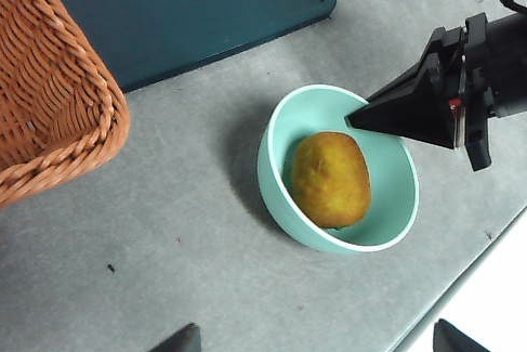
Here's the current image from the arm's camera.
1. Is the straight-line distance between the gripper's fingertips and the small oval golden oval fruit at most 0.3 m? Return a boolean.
true
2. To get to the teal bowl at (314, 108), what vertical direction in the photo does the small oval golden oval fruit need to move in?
up
